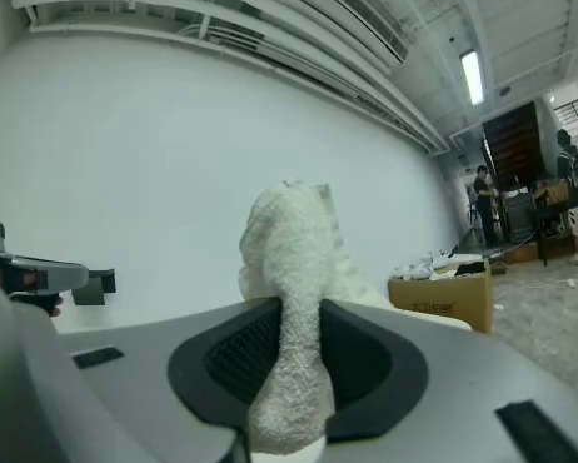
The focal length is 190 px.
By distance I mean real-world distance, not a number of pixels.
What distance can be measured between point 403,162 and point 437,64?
59.36 inches

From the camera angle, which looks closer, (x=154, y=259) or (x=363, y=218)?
(x=154, y=259)

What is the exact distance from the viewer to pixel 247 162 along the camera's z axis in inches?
43.65

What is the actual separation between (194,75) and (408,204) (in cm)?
274.2

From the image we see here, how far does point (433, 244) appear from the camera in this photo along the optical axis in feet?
8.475

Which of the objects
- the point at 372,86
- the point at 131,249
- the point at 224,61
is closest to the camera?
the point at 131,249

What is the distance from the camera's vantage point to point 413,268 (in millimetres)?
1660

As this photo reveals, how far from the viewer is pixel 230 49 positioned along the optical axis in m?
0.986

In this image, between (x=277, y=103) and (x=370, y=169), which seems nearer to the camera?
(x=277, y=103)

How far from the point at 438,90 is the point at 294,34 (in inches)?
101.72

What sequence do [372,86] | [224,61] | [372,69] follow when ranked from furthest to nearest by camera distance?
[372,86], [372,69], [224,61]

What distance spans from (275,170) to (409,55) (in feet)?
7.410

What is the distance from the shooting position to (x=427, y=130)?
8.571ft

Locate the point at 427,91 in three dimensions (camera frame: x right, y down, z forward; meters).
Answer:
(2.145, -2.093, 1.984)

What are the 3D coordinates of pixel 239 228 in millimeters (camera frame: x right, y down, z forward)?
(-274, -14, 1034)

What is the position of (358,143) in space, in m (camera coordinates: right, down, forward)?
(0.769, -0.964, 1.847)

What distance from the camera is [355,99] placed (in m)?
1.882

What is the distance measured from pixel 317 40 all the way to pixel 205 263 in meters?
1.795

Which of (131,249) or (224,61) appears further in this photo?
(224,61)

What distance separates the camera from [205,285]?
89.6 centimetres

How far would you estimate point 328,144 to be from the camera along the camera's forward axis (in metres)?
1.558

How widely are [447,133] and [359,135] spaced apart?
2902 mm

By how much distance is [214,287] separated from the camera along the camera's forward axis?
0.920m
